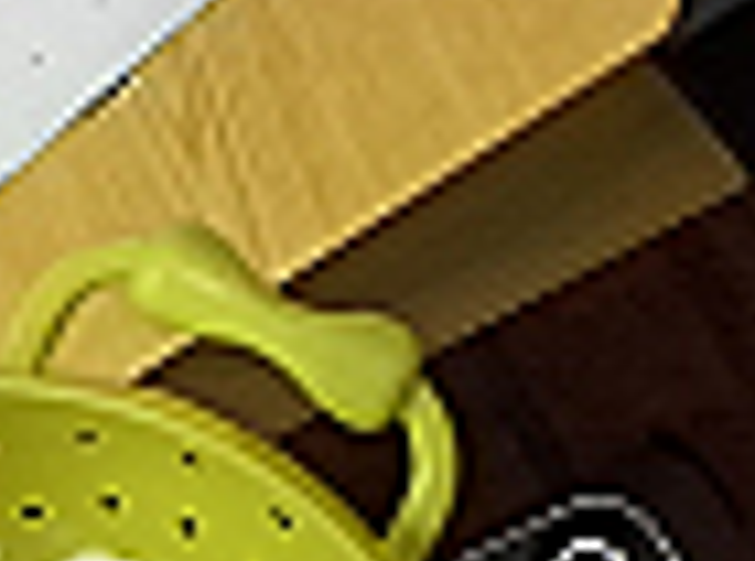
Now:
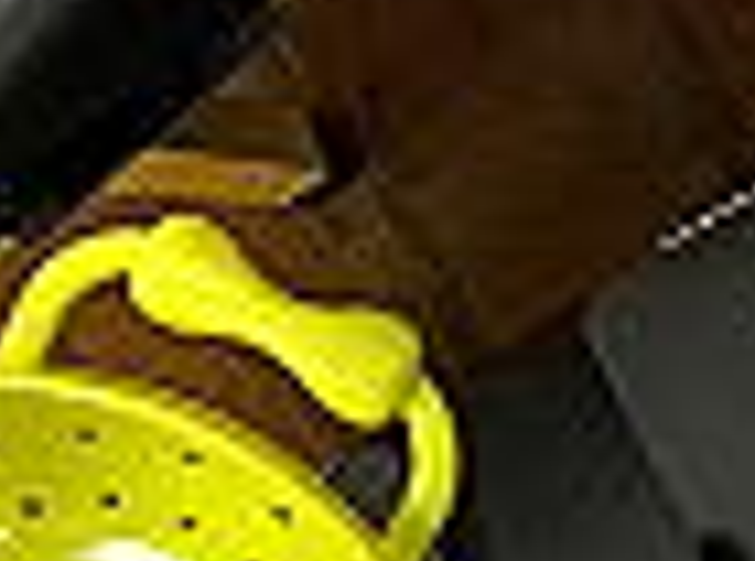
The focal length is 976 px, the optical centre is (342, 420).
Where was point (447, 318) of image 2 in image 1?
hidden
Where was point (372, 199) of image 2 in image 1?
hidden
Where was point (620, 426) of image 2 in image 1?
out of view
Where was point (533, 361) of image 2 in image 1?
out of view
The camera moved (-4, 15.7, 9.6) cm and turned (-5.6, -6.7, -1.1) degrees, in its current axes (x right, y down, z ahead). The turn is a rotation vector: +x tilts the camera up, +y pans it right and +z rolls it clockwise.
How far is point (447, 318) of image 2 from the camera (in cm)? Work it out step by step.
In image 1: hidden, so can't triangulate
Depth by eye ≈ 104.5 cm
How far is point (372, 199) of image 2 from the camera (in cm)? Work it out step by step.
In image 1: hidden, so can't triangulate
Depth by eye ≈ 107.9 cm
